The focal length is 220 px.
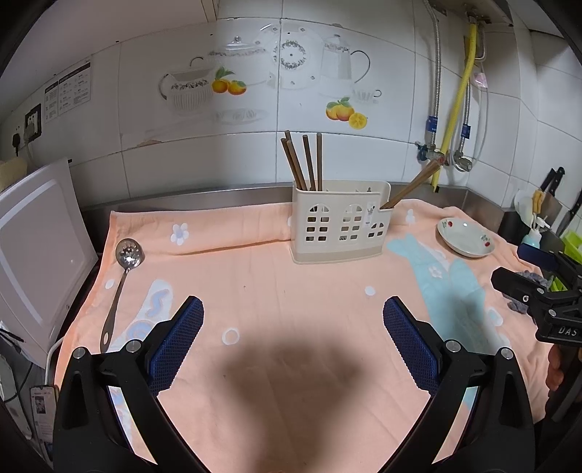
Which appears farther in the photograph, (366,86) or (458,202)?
(458,202)

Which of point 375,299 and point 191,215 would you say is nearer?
point 375,299

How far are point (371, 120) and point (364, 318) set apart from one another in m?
0.41

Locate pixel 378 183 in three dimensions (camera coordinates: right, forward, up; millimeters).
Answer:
(173, 425, 104)

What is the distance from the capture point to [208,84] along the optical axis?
0.33m

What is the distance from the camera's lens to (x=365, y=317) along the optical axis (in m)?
0.31

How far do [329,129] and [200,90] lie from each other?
0.27m

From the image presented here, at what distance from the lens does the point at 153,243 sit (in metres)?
0.40

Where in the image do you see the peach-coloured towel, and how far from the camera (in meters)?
[276,291], 0.353 meters

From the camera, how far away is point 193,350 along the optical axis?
0.24 m

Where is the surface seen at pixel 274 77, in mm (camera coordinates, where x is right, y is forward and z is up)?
(-35, 349, 298)

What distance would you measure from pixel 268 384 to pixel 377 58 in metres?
0.61

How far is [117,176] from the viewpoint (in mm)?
360

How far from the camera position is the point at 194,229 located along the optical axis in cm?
42.3

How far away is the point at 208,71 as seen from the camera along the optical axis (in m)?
0.31

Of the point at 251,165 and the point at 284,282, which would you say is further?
the point at 251,165

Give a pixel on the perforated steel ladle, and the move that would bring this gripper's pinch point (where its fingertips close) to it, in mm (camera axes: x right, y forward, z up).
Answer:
[122, 277], offset (-336, 212, -48)

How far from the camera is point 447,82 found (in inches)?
15.55

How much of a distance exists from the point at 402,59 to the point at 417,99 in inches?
4.41
